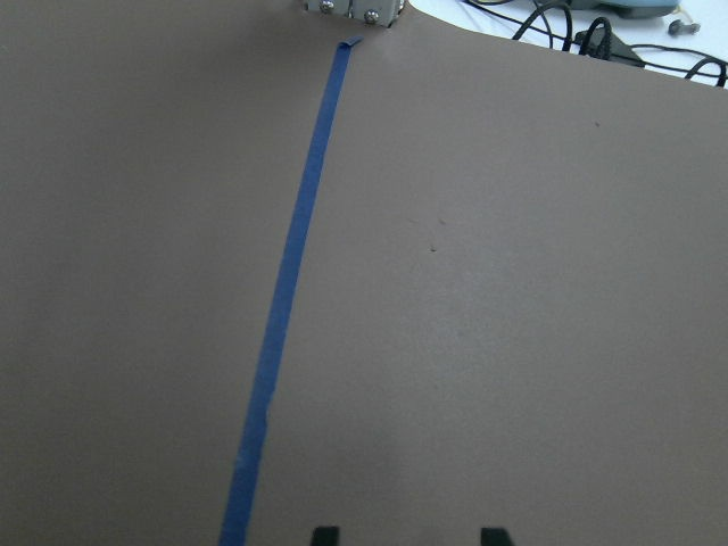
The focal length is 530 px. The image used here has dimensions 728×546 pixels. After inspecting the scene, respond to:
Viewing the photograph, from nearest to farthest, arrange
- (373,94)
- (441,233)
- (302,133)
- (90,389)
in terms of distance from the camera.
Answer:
(90,389)
(441,233)
(302,133)
(373,94)

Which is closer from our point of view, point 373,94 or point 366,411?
point 366,411

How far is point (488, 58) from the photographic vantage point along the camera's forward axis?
39.2 centimetres

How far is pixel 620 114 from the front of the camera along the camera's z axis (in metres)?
0.382

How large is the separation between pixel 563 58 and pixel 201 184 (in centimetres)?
29.5

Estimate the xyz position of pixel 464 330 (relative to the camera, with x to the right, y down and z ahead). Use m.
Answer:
(0.050, 0.030, 0.266)

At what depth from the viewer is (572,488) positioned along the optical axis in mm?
233

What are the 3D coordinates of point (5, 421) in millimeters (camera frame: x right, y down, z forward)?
(-145, 60, 210)

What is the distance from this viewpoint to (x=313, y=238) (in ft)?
0.923

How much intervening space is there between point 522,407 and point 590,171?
177 millimetres

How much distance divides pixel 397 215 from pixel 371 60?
13.6 cm

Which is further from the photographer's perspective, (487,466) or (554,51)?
(554,51)

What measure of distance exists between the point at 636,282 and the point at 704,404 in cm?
7.2

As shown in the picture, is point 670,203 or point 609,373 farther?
point 670,203

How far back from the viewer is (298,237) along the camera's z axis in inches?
11.03

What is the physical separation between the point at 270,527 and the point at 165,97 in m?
0.250

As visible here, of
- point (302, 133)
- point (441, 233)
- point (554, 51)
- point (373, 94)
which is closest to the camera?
point (441, 233)

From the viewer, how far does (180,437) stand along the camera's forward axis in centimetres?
21.8

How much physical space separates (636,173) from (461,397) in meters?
0.210

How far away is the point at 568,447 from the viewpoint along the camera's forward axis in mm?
242

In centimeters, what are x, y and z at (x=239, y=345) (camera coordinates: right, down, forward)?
(-5.8, 3.4, 24.3)

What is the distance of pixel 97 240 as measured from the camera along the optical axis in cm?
26.0

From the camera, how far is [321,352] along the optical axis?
0.248m
